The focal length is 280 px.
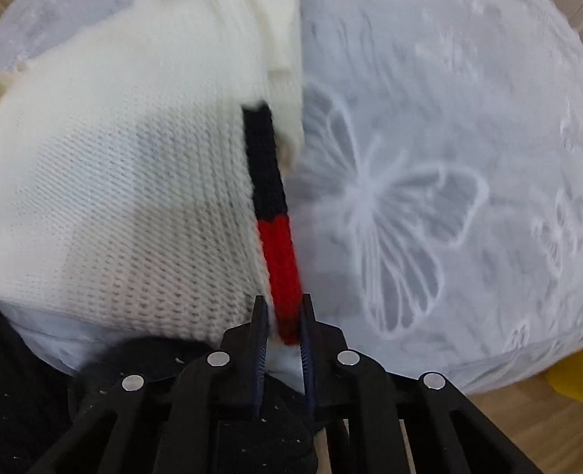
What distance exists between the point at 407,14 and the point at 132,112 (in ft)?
0.788

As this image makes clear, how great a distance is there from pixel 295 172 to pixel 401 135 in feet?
0.230

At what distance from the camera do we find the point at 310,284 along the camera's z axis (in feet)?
0.464

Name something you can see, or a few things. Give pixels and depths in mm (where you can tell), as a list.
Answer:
- butterfly motif [394, 222]: 144 mm
- table [507, 68]
- black band [266, 159]
- red band [280, 259]
- tablecloth [485, 136]: 153 mm

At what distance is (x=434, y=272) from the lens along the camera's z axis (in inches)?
5.49

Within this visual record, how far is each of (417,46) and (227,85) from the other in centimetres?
15.9

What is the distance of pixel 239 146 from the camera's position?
12.3cm

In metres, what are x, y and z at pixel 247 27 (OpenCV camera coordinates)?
(-0.025, -0.123, 0.128)

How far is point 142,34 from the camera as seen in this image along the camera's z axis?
0.461 ft

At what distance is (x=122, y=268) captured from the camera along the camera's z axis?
12.9 cm

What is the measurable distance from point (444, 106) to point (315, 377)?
0.185 m

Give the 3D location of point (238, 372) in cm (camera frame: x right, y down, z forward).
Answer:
(-1.5, 3.9, 7.3)

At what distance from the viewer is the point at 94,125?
0.136 m

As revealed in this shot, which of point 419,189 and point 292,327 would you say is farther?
point 419,189

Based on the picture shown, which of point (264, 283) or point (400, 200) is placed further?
point (400, 200)

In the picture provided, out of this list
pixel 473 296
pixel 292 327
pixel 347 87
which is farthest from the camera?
pixel 347 87

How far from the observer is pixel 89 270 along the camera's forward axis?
13.0 cm

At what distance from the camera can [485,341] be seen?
135 millimetres
